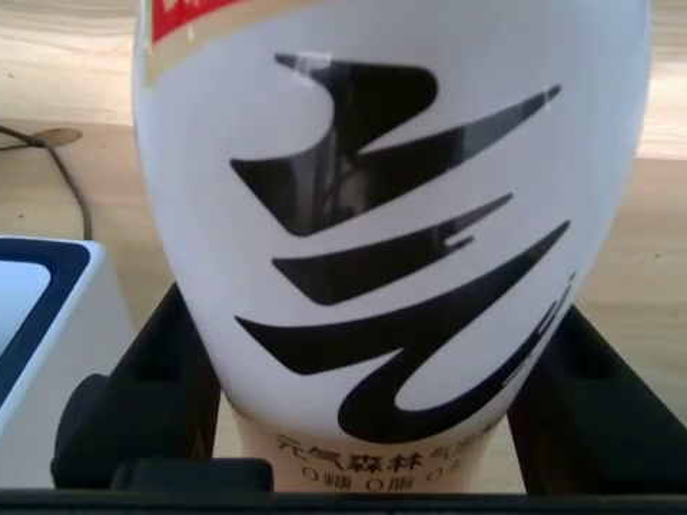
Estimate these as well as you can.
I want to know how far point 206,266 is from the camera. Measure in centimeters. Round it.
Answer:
around 6 cm
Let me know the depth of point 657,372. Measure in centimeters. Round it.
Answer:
around 24 cm
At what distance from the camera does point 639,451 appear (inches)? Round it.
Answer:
around 3 in
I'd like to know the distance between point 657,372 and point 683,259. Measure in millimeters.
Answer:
around 119 mm
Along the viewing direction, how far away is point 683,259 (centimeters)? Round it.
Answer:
around 32 cm
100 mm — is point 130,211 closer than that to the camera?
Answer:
no
